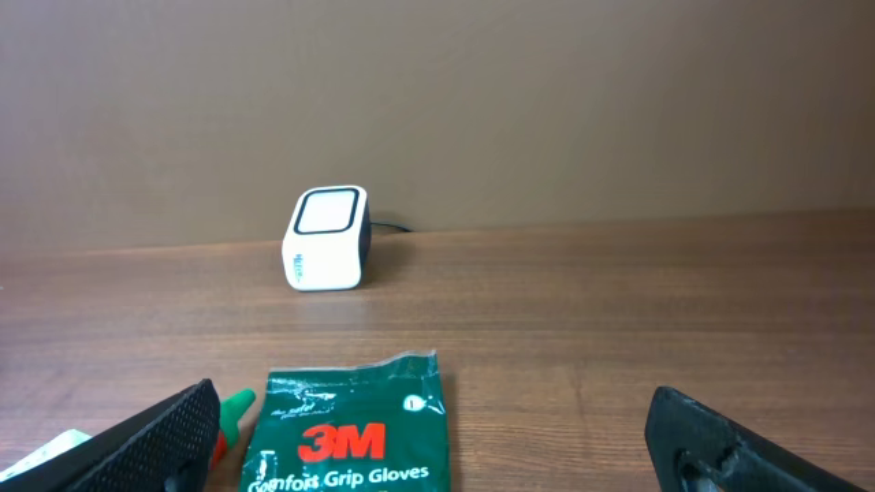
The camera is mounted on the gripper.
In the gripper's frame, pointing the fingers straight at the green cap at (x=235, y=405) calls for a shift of 14.8 centimeters left and 17.4 centimeters down.
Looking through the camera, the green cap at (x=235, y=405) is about 32.8 centimeters away.
